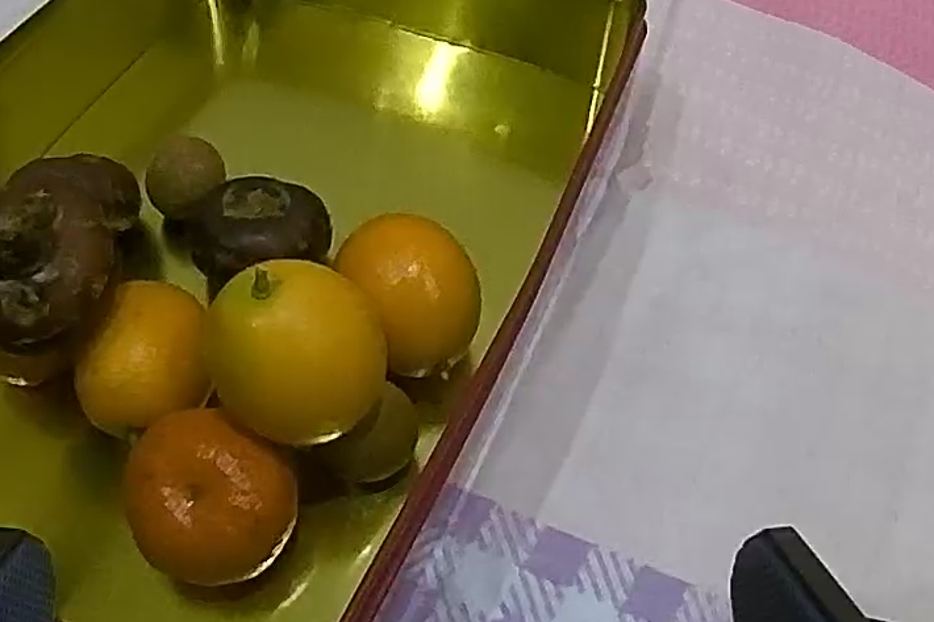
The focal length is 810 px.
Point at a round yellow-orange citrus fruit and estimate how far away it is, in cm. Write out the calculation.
Location: (292, 342)
Opposite edges: (265, 263), (324, 439)
Span in the image = sqrt((324 - 265)^2 + (439 - 263)^2) = 186 px
Physical span: about 3.7 cm
Depth = focal length * physical span / span in the image = 810 * 3.7 / 186 = 16.1 cm
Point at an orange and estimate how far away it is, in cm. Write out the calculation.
Location: (204, 491)
Opposite edges: (131, 451), (279, 552)
Span in the image = sqrt((279 - 131)^2 + (552 - 451)^2) = 179 px
Physical span: about 3.8 cm
Depth = focal length * physical span / span in the image = 810 * 3.8 / 179 = 17.2 cm
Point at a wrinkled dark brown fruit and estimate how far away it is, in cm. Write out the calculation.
Location: (255, 218)
Opposite edges: (187, 243), (325, 206)
Span in the image = sqrt((325 - 187)^2 + (243 - 206)^2) = 143 px
Physical span: about 3.9 cm
Depth = focal length * physical span / span in the image = 810 * 3.9 / 143 = 22.1 cm
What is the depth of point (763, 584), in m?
0.09
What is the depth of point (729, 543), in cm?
18.2
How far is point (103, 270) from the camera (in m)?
0.17
